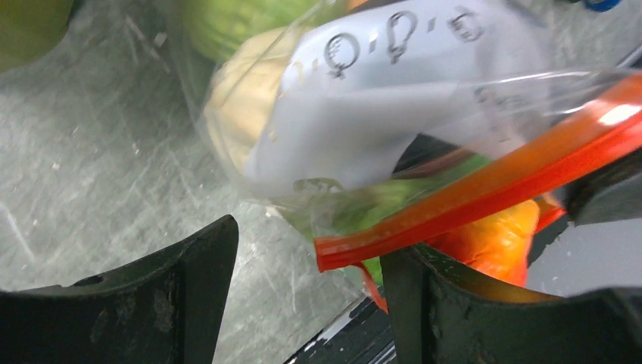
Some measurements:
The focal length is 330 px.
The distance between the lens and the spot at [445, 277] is 3 in.
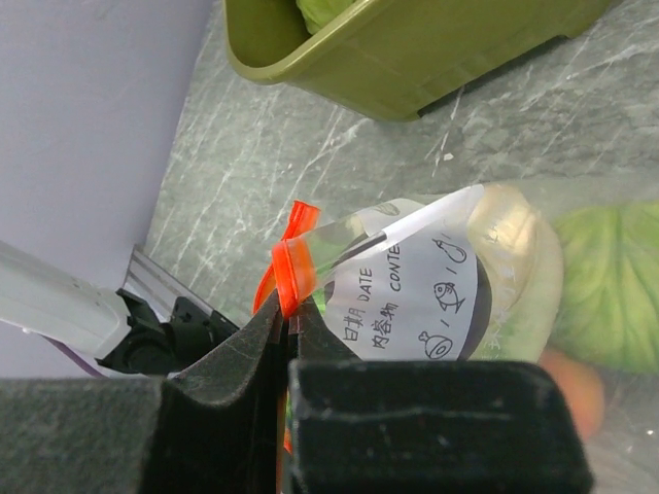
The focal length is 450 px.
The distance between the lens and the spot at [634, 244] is 10 in.
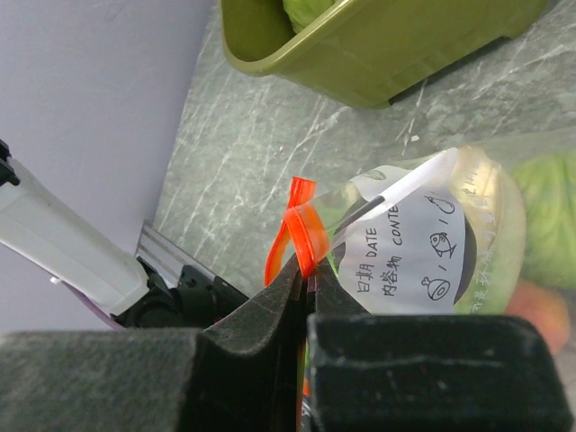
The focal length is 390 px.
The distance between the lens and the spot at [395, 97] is 16 in.
